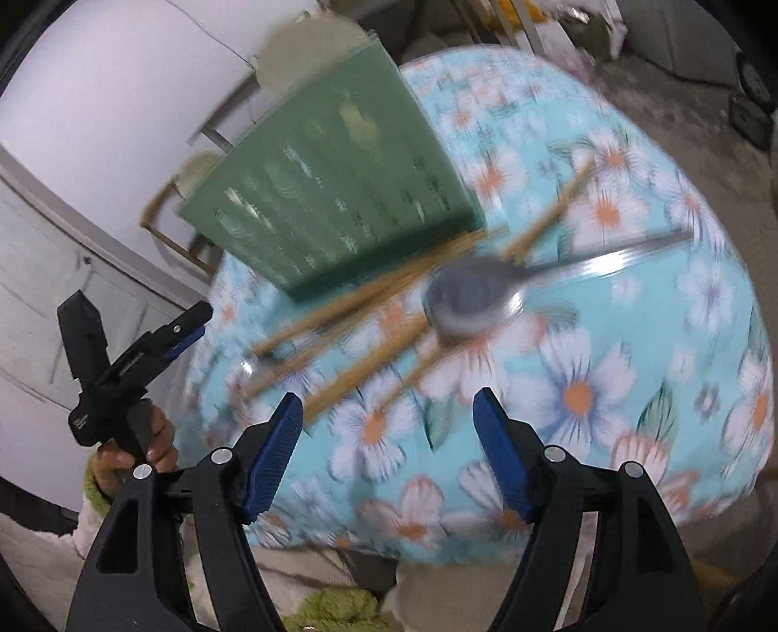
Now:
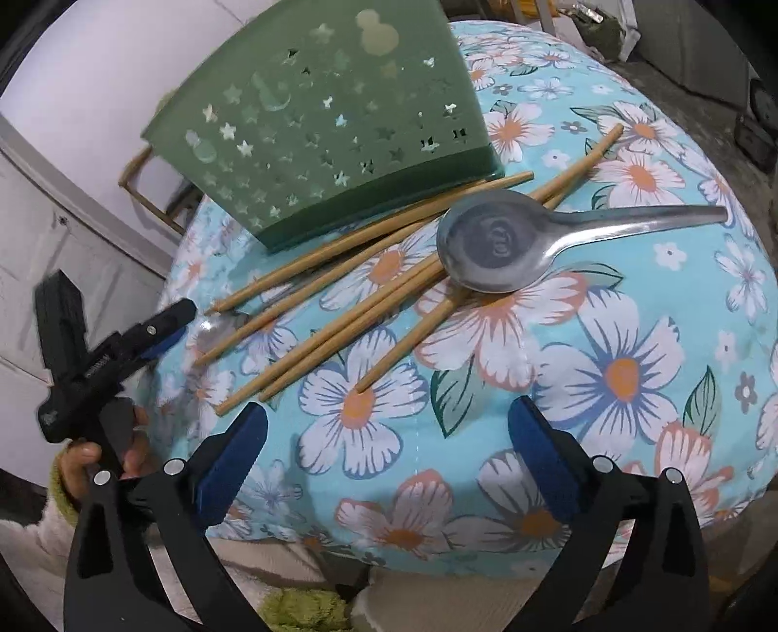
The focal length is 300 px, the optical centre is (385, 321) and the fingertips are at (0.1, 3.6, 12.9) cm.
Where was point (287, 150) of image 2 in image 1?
[302, 225]
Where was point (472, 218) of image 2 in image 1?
[451, 280]
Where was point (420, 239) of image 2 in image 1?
[417, 289]
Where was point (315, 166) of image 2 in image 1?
[326, 236]
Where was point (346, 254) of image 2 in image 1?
[358, 305]
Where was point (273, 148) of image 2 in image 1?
[290, 223]
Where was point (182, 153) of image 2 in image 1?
[213, 228]
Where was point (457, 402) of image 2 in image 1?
[444, 423]
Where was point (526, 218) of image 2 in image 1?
[498, 272]
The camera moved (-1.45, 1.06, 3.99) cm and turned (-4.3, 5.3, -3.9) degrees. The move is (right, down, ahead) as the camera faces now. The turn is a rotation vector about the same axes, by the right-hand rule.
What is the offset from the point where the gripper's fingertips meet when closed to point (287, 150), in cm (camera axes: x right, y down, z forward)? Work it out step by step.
Same point in image 1: (302, 225)
Lens distortion: too large to triangulate
Estimated depth ≈ 14.5 cm
Right of the camera ≈ -5.6 cm
Down from the camera ≈ -9.7 cm
From the fingertips = (right, down, depth) − fingertips = (-5.6, -9.7, 14.5) − (0.1, 3.6, 12.9) = (-5.7, -13.3, 1.6) cm
Would the fingertips close on that exact spot? no
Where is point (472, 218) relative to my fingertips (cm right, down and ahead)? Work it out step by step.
Same point in image 1: (451, 280)
Lens distortion: too large to triangulate
Estimated depth ≈ 11.4 cm
Right of the camera ≈ 3.6 cm
Down from the camera ≈ -4.2 cm
From the fingertips = (right, down, depth) − fingertips = (3.6, -4.2, 11.4) − (0.1, 3.6, 12.9) = (3.5, -7.8, -1.5) cm
Would the fingertips close on that exact spot? no
